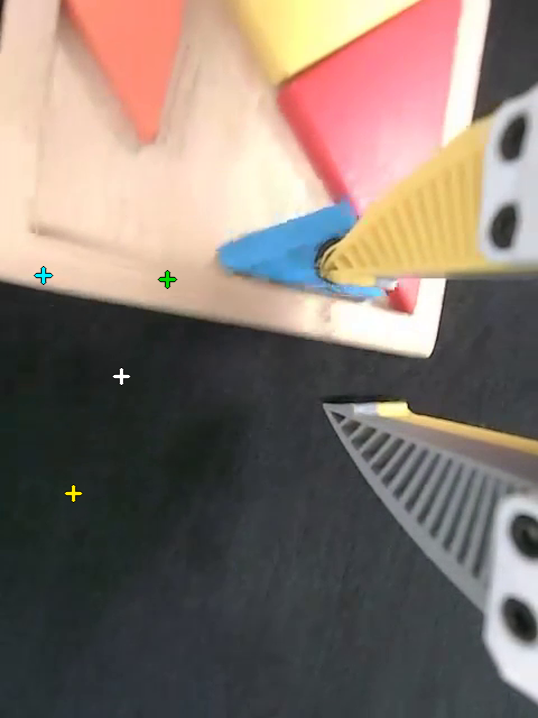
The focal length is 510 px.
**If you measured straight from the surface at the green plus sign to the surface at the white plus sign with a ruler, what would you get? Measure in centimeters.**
Approx. 2.6 cm

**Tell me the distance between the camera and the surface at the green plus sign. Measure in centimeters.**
Approx. 11.9 cm

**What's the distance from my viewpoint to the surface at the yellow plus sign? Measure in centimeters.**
Approx. 12.2 cm

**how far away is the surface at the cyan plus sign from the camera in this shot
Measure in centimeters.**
Approx. 10.9 cm

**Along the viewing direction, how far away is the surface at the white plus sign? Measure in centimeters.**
Approx. 12.4 cm

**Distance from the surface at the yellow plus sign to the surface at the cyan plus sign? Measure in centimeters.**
Approx. 5.1 cm

